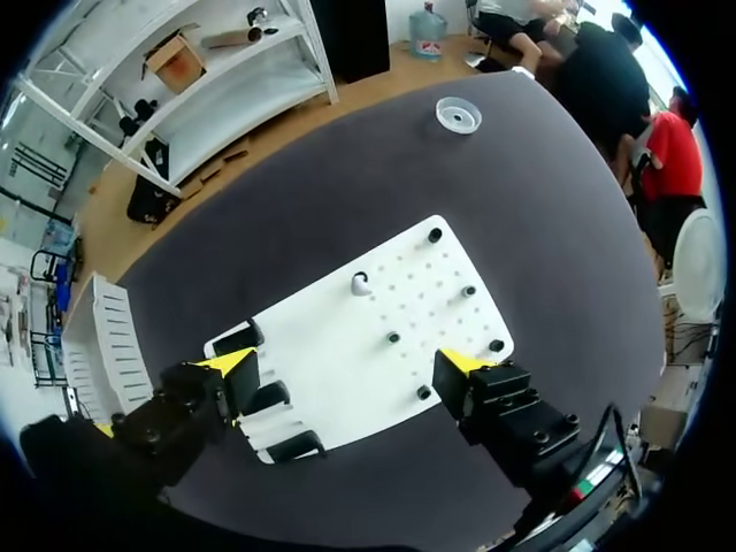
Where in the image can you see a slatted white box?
(109, 345)

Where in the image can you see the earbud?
(360,284)

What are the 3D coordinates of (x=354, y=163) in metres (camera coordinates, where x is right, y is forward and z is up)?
(0.001, 0.259, 0.118)

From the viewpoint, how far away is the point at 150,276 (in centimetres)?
27.7

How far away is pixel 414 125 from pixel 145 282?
0.449 metres

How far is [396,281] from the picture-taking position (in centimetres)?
22.1

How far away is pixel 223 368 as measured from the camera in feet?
0.266

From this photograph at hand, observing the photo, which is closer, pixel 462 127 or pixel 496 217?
pixel 496 217

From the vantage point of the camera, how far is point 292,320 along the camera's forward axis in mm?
226

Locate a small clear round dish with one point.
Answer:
(458, 113)

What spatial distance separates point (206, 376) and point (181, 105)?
190.0 cm

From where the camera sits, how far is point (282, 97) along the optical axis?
3.550 feet

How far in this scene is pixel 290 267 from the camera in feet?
0.800

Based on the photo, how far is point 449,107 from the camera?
0.258 meters

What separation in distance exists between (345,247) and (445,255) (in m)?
0.098

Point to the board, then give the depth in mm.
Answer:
[368, 345], 213 mm

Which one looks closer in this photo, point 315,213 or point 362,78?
point 315,213

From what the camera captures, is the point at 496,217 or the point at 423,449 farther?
the point at 496,217

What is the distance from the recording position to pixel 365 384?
20.6cm

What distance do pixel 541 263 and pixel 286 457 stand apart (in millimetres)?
330

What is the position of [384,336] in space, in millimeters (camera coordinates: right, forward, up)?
(28, 213, -61)
